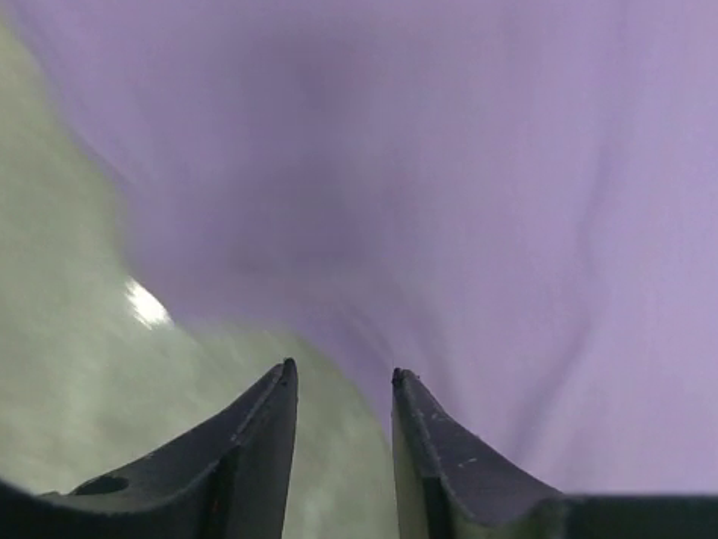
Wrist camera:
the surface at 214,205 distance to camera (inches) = 9
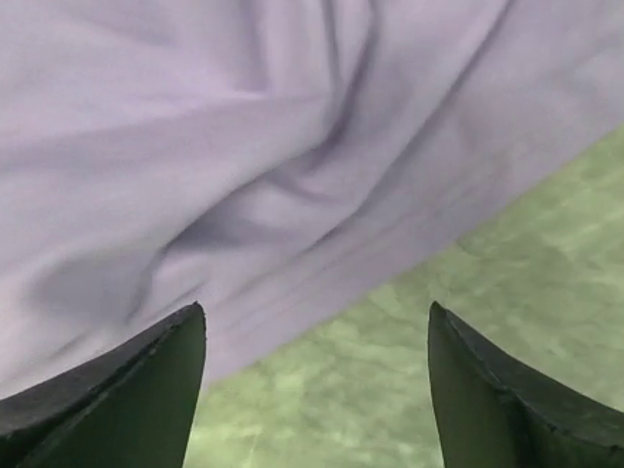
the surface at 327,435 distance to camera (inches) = 10
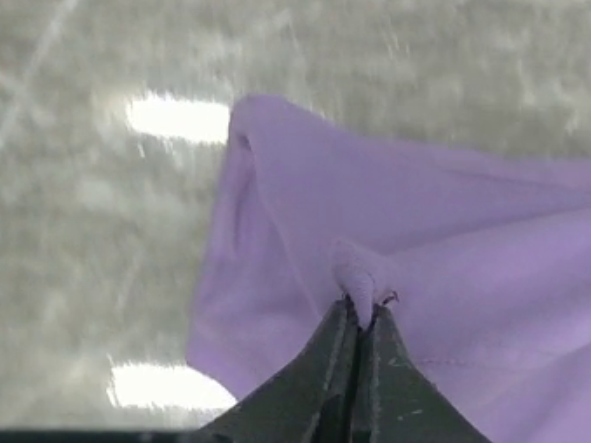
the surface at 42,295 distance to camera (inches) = 13
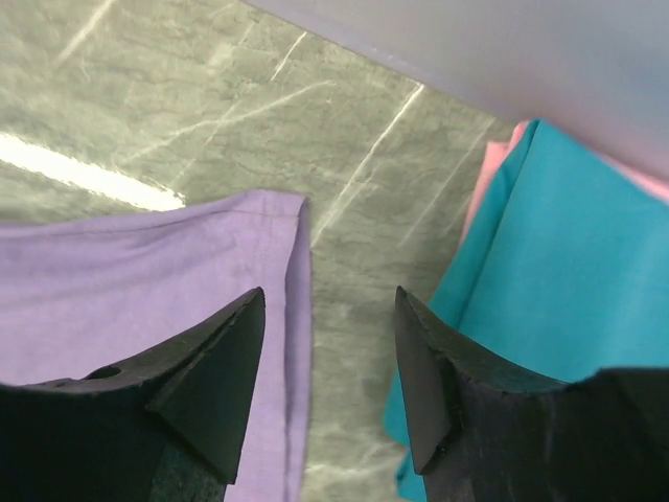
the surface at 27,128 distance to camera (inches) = 8
